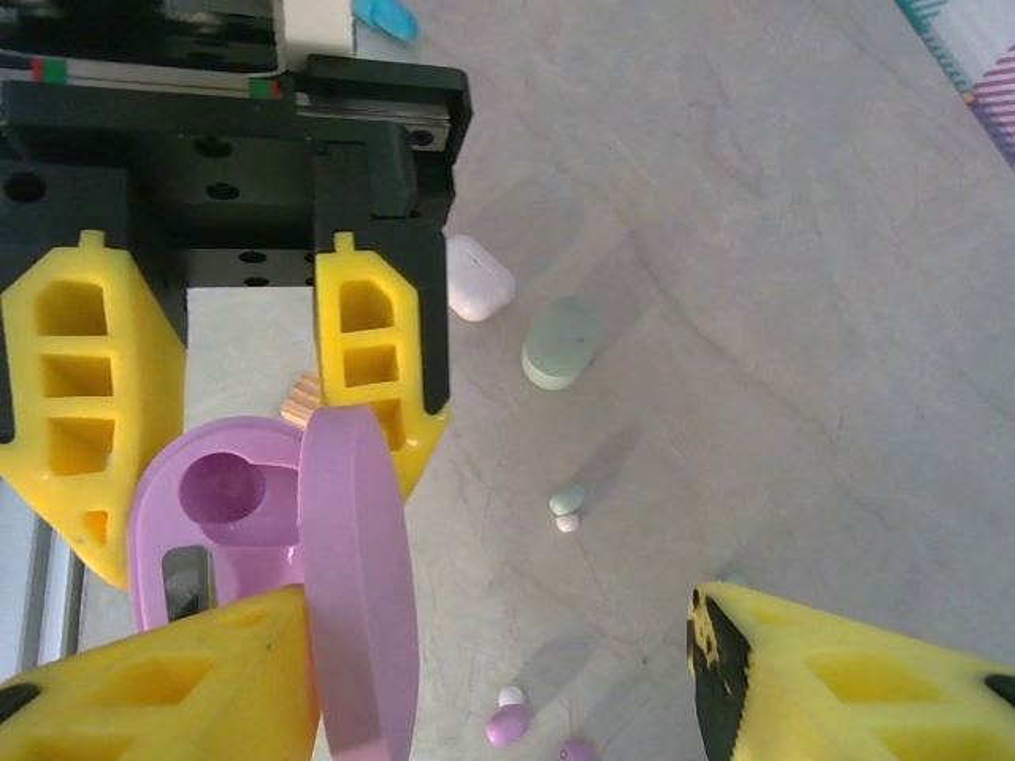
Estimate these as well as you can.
<question>Where is the lid at (357, 587) vertically in the frame compared to the white case at (476, 278), up or down?
Options: down | up</question>
<answer>down</answer>
<question>Vertically in the image, from the lid at (357, 587) to the pale green case at (560, 341): up or down?
Options: up | down</question>
<answer>up</answer>
<question>Moving the lid at (357, 587) toward the pale green case at (560, 341): is that a move to the left or to the right in this view?
Options: left | right</question>
<answer>right</answer>
<question>Is the pale green case at (560, 341) too wide to fit in the gripper, which opens to 2cm?
Options: No | Yes</question>
<answer>Yes</answer>
<question>Which is it for the lid at (357, 587) to reach the white case at (476, 278): farther from the camera, or closer to it?
Options: farther | closer</question>
<answer>farther</answer>
<question>Is the lid at (357, 587) closer to the camera than the pale green case at (560, 341)? Answer closer if so, farther if not.
Options: closer | farther</question>
<answer>closer</answer>
